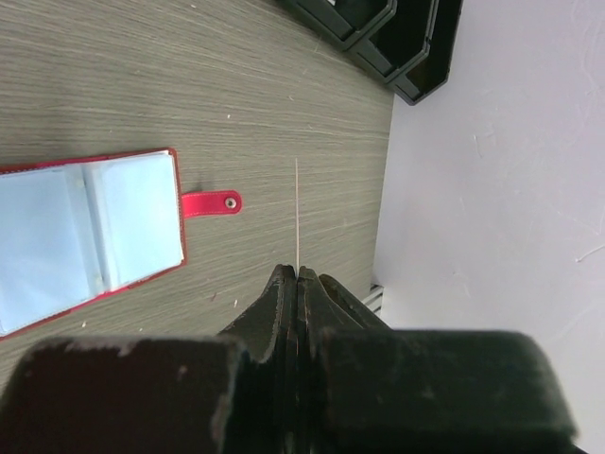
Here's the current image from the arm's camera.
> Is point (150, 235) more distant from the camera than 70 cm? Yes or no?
no
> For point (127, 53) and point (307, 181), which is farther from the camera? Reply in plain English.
Point (307, 181).
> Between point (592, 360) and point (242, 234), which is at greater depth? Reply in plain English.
Point (592, 360), I'd say.
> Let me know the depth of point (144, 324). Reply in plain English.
Roughly 31.2 cm.
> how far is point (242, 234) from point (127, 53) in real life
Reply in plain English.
Roughly 19.3 cm in a straight line.
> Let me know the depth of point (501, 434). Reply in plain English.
Its depth is about 2.9 cm.
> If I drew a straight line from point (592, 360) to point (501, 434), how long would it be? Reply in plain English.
That's roughly 68.7 cm.
